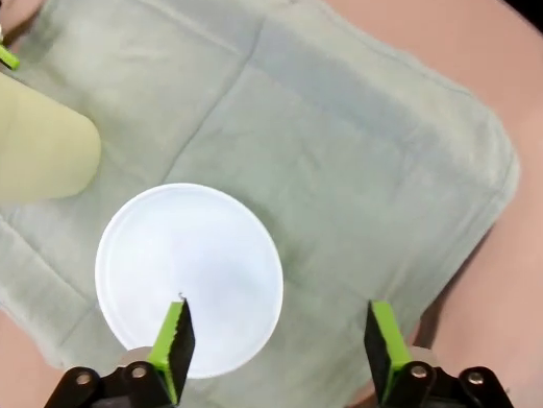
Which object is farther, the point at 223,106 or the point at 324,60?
the point at 223,106

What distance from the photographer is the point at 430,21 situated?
9.73 inches

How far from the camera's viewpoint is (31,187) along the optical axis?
0.196 m

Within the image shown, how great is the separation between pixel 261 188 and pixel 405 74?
0.430 feet

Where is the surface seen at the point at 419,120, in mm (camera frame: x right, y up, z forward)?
(94, 54, 226)

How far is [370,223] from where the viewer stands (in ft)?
0.800

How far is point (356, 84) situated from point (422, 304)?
15.0 cm

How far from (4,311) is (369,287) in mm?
322

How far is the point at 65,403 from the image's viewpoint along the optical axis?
78 millimetres

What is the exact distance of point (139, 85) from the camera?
26.1cm

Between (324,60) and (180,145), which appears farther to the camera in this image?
(180,145)

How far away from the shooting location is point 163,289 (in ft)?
0.775

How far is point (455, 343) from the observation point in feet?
0.815

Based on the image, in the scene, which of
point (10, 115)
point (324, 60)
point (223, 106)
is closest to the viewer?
point (10, 115)

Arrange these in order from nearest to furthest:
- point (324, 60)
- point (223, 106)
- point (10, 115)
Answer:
point (10, 115) < point (324, 60) < point (223, 106)

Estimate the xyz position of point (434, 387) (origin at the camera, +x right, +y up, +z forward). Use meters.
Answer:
(0.046, -0.051, 0.091)

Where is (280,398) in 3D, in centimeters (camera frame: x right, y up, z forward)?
(0.7, -14.2, 25.3)

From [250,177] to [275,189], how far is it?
0.019m

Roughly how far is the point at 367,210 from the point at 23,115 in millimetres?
214

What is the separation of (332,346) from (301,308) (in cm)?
3.6

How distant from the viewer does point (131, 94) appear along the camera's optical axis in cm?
26.2

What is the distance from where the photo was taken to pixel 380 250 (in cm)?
24.3
